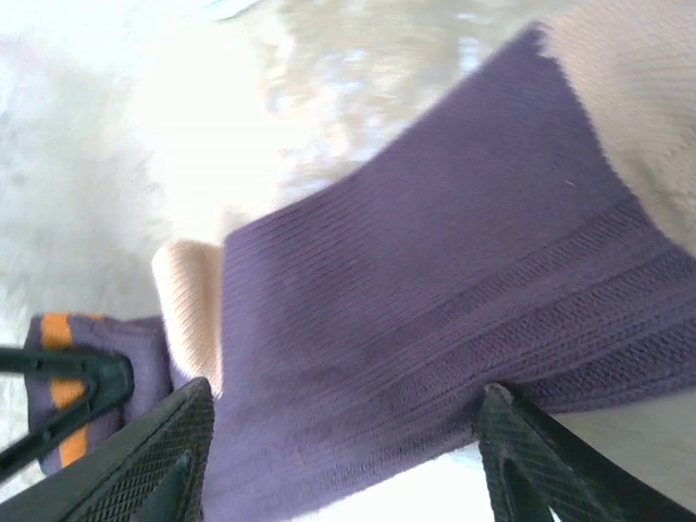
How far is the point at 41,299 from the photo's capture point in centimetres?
24.9

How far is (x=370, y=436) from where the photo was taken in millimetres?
122

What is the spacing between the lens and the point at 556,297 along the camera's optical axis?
9.9cm

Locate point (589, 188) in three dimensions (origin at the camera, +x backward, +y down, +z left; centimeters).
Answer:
(-10.0, -1.6, -5.8)

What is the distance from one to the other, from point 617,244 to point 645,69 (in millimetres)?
40

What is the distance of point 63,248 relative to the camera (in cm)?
23.8

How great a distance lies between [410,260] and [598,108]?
5.8 centimetres

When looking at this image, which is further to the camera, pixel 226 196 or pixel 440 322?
pixel 226 196

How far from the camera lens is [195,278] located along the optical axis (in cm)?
13.7

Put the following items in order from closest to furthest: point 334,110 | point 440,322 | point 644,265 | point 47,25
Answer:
point 644,265 < point 440,322 < point 334,110 < point 47,25

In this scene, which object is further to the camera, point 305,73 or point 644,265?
point 305,73

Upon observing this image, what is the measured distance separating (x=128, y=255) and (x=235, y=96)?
0.09 meters

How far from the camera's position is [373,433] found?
12.1 cm

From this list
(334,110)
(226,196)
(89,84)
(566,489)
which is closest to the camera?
(566,489)

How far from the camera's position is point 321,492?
13.3 cm

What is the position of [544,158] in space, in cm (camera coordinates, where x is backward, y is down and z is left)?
(-10.4, -2.5, -4.9)

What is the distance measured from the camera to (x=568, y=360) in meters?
0.10

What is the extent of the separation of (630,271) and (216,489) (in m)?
0.15

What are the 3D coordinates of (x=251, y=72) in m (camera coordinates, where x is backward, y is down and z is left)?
(-0.164, -0.071, 0.036)

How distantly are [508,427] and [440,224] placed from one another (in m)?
0.05

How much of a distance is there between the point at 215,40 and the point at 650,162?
0.532 ft

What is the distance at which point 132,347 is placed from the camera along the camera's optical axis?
0.16 metres
